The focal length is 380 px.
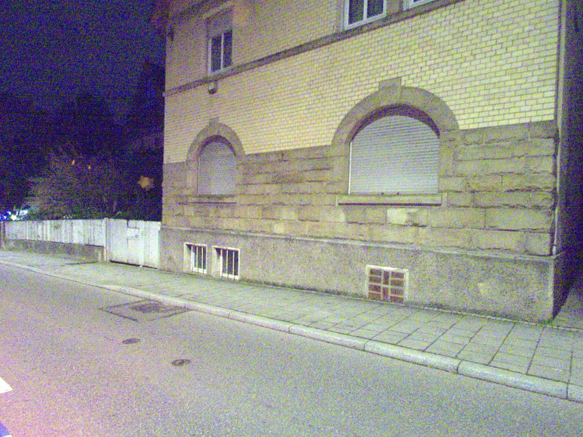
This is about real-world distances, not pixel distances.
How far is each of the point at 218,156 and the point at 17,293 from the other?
5390 mm

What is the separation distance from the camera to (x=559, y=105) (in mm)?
5129

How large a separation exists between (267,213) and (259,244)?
71 centimetres

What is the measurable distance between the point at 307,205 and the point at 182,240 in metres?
4.22

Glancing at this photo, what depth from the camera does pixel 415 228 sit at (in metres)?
6.22

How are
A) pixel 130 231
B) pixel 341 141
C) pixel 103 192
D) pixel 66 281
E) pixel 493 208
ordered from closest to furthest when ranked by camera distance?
pixel 493 208 < pixel 341 141 < pixel 66 281 < pixel 130 231 < pixel 103 192

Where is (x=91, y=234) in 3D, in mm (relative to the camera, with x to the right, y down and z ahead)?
(-7445, 574, 13562)

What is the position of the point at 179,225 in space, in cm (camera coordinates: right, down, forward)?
(-310, 18, 1025)

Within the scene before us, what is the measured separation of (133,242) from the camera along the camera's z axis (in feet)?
39.3

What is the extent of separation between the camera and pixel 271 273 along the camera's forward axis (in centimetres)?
802

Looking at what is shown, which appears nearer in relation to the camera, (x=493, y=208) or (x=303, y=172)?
(x=493, y=208)

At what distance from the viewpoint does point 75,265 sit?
40.7 feet

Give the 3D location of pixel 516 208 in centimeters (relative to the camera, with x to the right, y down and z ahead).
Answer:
(310, -13, 536)

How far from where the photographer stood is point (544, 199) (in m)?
5.15

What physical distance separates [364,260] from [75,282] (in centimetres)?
722

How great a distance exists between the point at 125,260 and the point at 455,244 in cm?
1025

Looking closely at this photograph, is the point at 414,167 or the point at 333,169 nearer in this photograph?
the point at 414,167

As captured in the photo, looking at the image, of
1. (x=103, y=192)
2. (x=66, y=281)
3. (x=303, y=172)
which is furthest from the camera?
(x=103, y=192)

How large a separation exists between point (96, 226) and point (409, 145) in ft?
37.5

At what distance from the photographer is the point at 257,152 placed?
8.44m

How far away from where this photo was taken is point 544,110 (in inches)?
205

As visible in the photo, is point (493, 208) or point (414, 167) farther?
point (414, 167)

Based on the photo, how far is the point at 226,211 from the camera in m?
9.01
